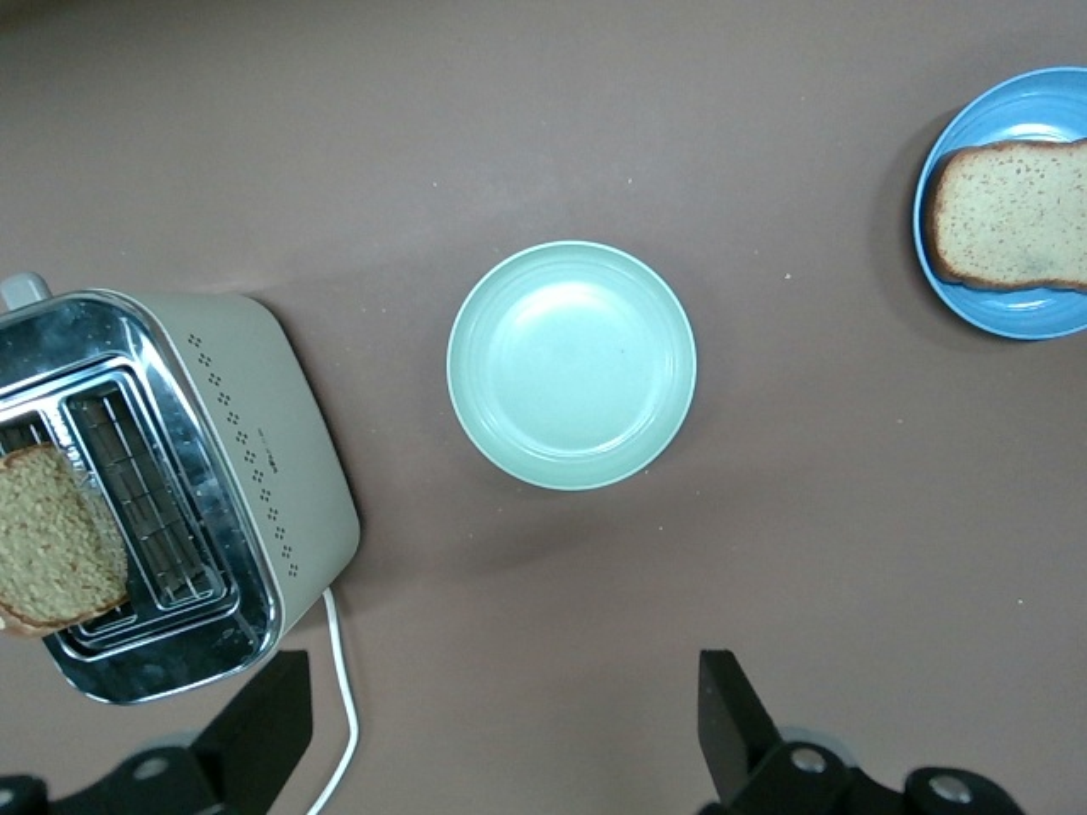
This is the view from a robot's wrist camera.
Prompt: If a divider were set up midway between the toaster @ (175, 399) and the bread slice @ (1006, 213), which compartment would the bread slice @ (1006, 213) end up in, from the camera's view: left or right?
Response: right

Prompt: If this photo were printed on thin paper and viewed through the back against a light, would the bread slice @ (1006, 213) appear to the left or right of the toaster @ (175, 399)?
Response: left

